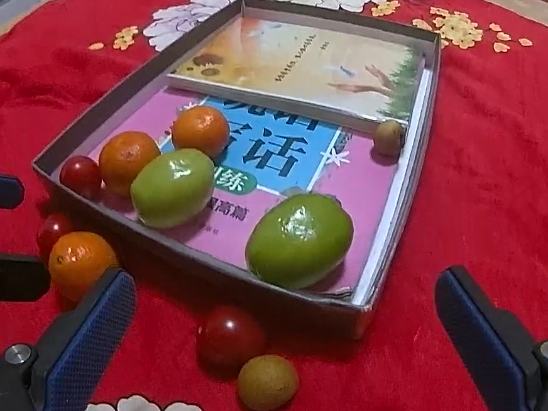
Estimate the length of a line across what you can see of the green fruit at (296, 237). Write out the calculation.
Real size ≈ 4.1 cm
Edge pixels: (269, 210), (330, 271)
Apparent size = √((330 − 269)² + (271 − 210)²) = 86 px
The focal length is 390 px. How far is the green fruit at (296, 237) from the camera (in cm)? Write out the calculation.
Depth = focal length × real size ÷ apparent size = 390 × 4.1 ÷ 86 = 18.6 cm
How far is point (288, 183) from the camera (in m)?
0.244
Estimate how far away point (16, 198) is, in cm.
17.2
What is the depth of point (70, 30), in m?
0.418
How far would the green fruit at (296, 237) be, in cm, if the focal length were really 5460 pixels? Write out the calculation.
Depth = focal length × real size ÷ apparent size = 5460 × 4.1 ÷ 86 = 260.3 cm
